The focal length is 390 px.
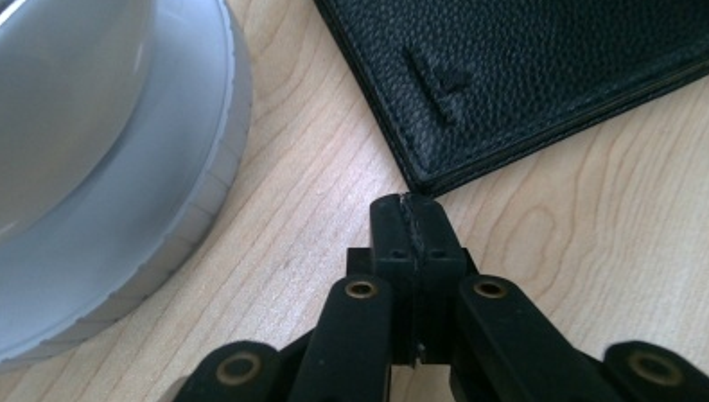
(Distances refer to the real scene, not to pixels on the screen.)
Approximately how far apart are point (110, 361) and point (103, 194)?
0.157ft

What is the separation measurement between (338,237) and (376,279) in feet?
0.146

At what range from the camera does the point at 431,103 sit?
4.36 inches

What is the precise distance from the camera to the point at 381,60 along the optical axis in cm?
11.5

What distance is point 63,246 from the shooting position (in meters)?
0.109

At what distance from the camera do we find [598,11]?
116 millimetres

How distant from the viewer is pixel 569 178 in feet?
0.390

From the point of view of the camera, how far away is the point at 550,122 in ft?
0.355

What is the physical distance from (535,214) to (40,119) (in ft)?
0.395

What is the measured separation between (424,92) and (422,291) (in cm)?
6.1

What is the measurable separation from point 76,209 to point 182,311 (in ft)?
0.136

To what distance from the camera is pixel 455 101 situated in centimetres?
11.0

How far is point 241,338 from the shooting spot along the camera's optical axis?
0.112m

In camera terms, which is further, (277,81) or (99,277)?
(277,81)

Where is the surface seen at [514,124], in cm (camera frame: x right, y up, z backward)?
(4.5, 2.1, -10.8)

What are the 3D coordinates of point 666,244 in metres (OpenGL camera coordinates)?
(0.092, -0.013, -0.112)

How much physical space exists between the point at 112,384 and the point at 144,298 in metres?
0.025

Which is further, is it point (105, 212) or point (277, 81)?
point (277, 81)

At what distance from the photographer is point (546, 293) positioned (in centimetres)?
11.0

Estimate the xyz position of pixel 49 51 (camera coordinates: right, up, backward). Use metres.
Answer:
(-0.049, 0.024, -0.063)
